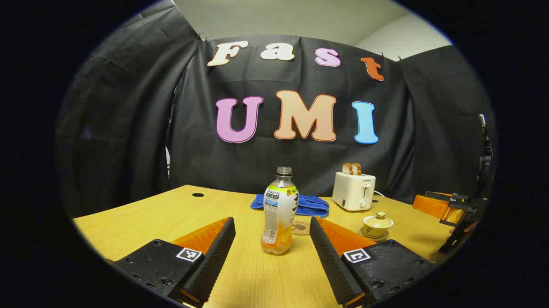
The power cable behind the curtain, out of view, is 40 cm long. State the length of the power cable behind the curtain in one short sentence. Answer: The power cable behind the curtain is 40 cm long.
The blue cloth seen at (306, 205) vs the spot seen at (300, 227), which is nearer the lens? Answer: spot seen at (300, 227)
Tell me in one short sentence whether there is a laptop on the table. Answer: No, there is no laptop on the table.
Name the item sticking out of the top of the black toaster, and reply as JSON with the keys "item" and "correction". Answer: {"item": "bread slices", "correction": "The toaster is white, not black."}
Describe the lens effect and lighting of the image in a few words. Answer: Wide fisheye view, dark corners, indoor lighting.
